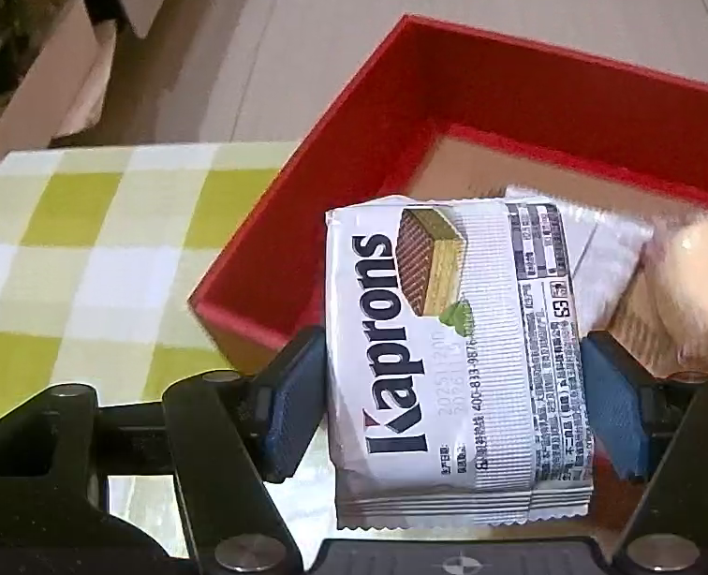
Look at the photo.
nearest pick (the surface at (641,535), the surface at (573,243)) = surface at (641,535)
camera range to the surface at (663,37) (centimetres) = 76
the surface at (622,444) compared to the surface at (488,498), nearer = surface at (622,444)
the surface at (473,438) camera depth (centimetres) = 13
the surface at (622,444) to the surface at (473,438) straight line (centimetres) = 3
real distance the surface at (573,243) to the surface at (641,535) (centimetres) = 25
camera range to the surface at (486,367) (centimetres) = 13
point-to-point distance the surface at (663,37)–the surface at (488,498) (centimetres) = 80
